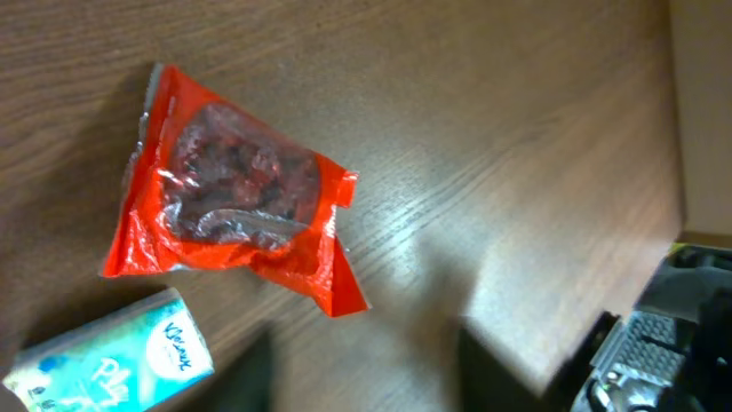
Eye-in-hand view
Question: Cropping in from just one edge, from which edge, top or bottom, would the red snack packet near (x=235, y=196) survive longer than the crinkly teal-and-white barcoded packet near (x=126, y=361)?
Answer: Bottom.

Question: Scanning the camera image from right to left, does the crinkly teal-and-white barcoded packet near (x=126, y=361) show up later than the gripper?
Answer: Yes.

